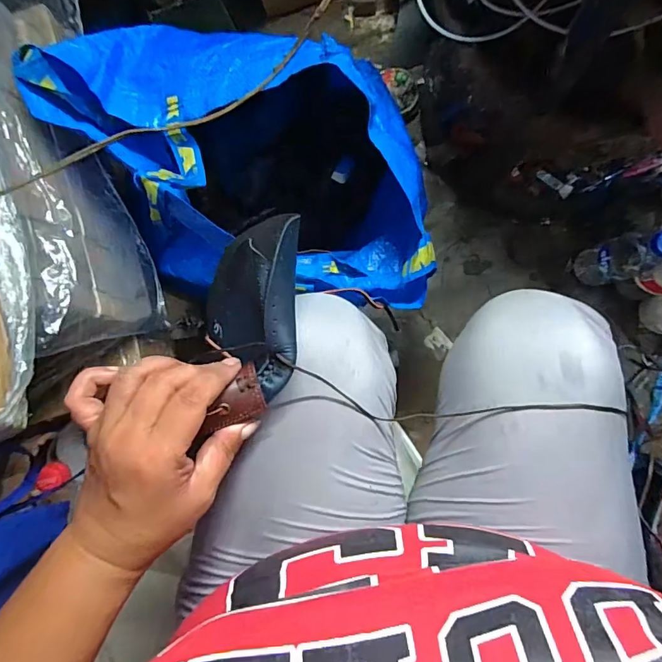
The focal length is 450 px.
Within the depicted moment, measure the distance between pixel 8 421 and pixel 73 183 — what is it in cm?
28.5

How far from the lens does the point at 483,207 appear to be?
746 millimetres

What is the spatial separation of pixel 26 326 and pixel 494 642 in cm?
41.1

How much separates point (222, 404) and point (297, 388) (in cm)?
5.1

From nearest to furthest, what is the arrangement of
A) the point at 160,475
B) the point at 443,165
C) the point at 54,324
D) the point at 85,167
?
the point at 160,475
the point at 54,324
the point at 85,167
the point at 443,165

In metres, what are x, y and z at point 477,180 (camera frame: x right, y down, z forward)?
(0.243, -0.248, 0.732)

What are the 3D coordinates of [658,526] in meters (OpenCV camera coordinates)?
(0.452, 0.270, 0.618)

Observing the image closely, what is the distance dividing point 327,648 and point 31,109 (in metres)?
0.55

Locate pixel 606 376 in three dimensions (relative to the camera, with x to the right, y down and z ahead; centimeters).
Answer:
(20.9, 3.4, 33.8)

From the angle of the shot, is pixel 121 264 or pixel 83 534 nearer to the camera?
pixel 83 534

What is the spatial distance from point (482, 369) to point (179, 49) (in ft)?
1.63

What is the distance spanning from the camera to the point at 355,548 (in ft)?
0.92

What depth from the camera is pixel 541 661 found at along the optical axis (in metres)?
0.17

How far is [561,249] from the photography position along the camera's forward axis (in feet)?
2.39

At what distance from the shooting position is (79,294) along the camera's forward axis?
49.2 cm

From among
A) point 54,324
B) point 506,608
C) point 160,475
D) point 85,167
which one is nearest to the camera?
point 506,608

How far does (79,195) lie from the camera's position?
0.53 meters

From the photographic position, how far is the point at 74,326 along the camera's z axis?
47.6 cm

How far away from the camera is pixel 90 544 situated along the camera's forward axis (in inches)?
10.51

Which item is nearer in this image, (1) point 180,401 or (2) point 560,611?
(2) point 560,611

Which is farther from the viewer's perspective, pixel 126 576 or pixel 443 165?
pixel 443 165

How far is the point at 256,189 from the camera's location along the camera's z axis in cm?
66.2

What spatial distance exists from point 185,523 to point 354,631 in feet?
0.44
